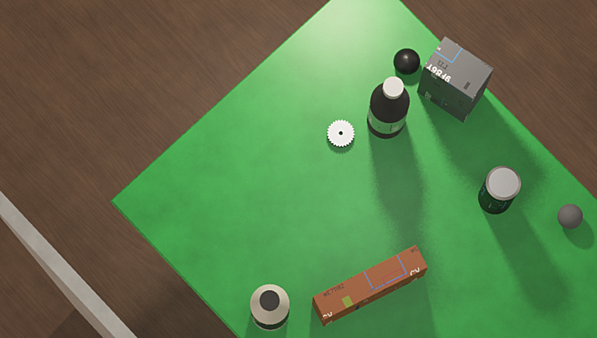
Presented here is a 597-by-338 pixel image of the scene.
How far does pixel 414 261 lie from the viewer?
3.04 meters

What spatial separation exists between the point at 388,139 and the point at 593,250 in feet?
1.19

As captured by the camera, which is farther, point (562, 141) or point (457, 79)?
point (562, 141)

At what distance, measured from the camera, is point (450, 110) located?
10.366 feet

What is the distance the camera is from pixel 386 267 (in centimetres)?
303.9

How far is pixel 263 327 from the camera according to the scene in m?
3.07

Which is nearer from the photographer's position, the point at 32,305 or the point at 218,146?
the point at 218,146

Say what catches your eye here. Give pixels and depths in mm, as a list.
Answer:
- ball [406,61]: 3151 mm

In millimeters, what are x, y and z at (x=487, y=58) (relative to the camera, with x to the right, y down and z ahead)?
(359, -210, 3820)

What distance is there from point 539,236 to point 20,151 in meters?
1.11

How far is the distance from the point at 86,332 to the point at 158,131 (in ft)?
1.31

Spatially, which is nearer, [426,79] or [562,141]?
[426,79]

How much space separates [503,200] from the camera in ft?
9.91

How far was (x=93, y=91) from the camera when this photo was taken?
3.80 m

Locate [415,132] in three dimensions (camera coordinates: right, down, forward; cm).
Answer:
(18.4, -5.8, 317.3)

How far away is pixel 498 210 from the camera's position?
3105 mm

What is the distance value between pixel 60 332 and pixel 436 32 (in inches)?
35.81

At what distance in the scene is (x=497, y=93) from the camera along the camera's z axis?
380.7 centimetres
